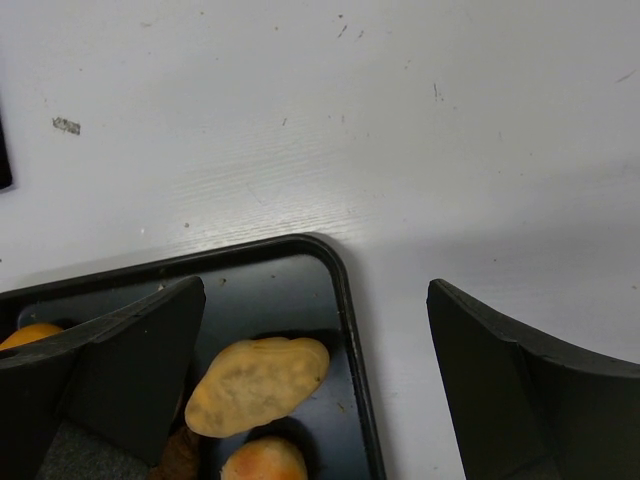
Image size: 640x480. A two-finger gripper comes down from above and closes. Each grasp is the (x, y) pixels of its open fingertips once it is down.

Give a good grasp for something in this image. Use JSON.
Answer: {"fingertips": [[235, 326], [283, 423]]}

